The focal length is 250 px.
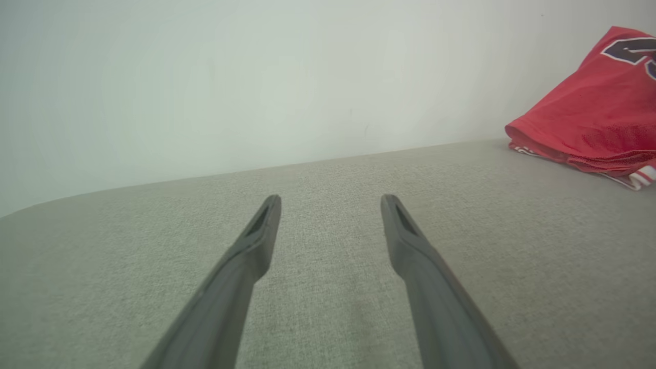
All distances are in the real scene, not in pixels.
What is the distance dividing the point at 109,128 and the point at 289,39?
34.6 cm

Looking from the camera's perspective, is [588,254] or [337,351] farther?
[588,254]

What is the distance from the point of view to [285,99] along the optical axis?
46.0 cm

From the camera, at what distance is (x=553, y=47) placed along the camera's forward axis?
53.3 centimetres

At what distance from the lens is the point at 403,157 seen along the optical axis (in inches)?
14.13

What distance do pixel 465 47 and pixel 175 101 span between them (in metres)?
0.563

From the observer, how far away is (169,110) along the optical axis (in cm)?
42.4

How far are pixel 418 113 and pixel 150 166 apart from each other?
54.7cm

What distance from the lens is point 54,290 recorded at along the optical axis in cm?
18.0

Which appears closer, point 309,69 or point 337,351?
point 337,351

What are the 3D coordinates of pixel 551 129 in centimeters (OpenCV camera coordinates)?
(29.0, -8.7, 31.3)

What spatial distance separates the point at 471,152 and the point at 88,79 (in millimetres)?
604

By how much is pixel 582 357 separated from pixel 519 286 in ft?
0.155

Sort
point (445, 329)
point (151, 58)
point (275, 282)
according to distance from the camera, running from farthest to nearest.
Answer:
point (151, 58) → point (275, 282) → point (445, 329)

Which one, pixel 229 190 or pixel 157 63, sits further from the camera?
pixel 157 63

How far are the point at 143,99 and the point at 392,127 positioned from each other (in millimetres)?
468

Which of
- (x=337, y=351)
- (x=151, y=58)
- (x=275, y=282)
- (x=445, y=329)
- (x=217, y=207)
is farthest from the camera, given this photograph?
(x=151, y=58)

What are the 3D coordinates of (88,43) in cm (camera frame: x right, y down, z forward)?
(-36.8, -23.4, 35.4)

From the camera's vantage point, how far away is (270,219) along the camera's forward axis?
0.311 ft

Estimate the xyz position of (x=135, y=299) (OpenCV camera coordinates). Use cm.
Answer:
(-13.7, 7.3, 17.0)

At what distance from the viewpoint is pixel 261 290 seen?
0.170 meters

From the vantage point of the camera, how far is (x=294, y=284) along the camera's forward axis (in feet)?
0.567

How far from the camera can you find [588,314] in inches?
5.68
